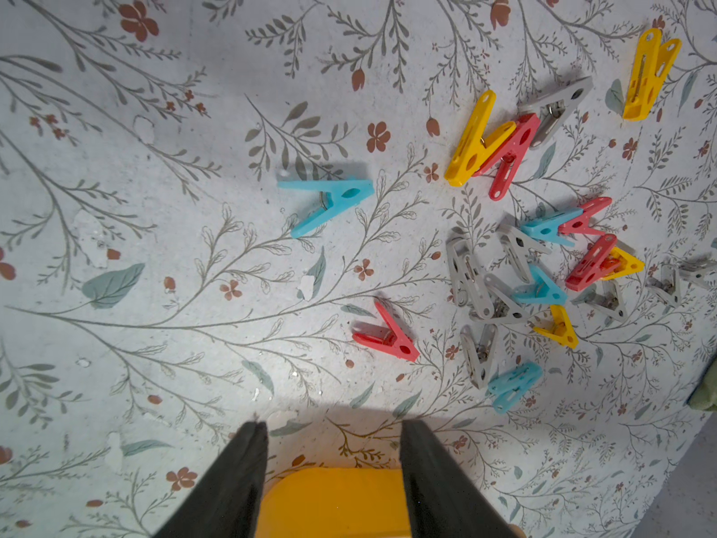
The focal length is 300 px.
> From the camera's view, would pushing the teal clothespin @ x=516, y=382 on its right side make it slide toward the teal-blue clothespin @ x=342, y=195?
yes
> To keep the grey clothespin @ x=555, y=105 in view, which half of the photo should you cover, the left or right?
left
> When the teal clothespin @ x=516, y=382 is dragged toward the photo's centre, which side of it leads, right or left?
left
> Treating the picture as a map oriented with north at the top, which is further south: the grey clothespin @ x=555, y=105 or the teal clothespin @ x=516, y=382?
the teal clothespin
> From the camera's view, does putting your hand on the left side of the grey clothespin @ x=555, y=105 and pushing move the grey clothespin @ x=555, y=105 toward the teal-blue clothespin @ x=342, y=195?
no
